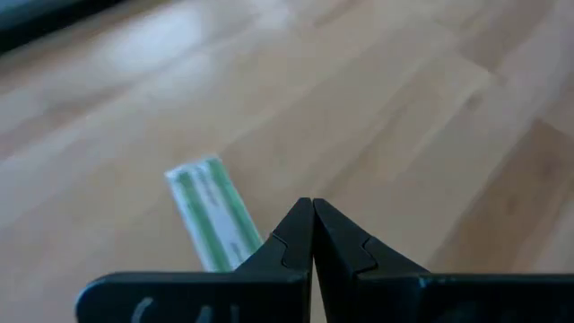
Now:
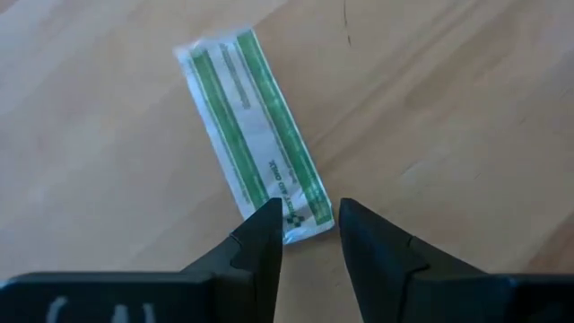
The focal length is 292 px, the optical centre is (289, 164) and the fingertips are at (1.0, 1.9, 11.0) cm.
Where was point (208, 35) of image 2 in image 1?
[187, 161]
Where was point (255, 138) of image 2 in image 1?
[221, 226]
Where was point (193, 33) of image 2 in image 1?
[178, 160]
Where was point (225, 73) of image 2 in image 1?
[200, 184]
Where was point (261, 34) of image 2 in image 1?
[225, 159]
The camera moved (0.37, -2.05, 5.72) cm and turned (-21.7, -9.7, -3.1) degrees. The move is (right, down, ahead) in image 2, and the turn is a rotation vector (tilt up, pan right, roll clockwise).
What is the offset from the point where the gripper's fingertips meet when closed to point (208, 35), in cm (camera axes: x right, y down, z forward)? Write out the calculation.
In image 1: (187, 161)
Lens distortion: small
With the camera's turn undone = (187, 161) rotated by (21.7, 9.7, 3.1) degrees = (238, 42)
Disparity in x = 238 − 208 = 30 px
Pixels from centre = 238 − 289 = -51 px
Depth = (focal length × move right − pixels from centre × move ahead) / disparity = (292 × 0.37 − (-51) × 5.72) / 30 = (108.04 − (-291.72)) / 30 = 399.76 / 30 = 13.3 cm
Right of the camera = (x − centre x) × depth / focal length = (208 − 289) × 13.3 / 292 = -3.7 cm
Down from the camera = (y − centre y) × depth / focal length = (35 − 164) × 13.3 / 292 = -5.9 cm
From the fingertips = (right, down, depth) − fingertips = (-3.7, -5.9, 13.3) − (1.0, 1.9, 11.0) = (-4.7, -7.8, 2.3) cm
Between the fingers? no
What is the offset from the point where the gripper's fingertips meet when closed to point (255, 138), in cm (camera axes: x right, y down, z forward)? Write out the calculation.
In image 1: (221, 226)
Lens distortion: small
With the camera's turn undone = (221, 226) rotated by (21.7, 9.7, 3.1) degrees = (272, 111)
Disparity in y = 111 − 138 = -27 px
Pixels from centre = 111 − 164 = -53 px
Depth = (focal length × move down − pixels from centre × move ahead) / disparity = (292 × (-2.05) − (-53) × 5.72) / (-27) = (-598.6 − (-303.16)) / (-27) = -295.44 / (-27) = 10.9 cm
Right of the camera = (x − centre x) × depth / focal length = (255 − 289) × 10.9 / 292 = -1.3 cm
Down from the camera = (y − centre y) × depth / focal length = (138 − 164) × 10.9 / 292 = -1.0 cm
From the fingertips = (right, down, depth) − fingertips = (-1.3, -1.0, 10.9) − (1.0, 1.9, 11.0) = (-2.3, -2.9, -0.1) cm
Between the fingers? no
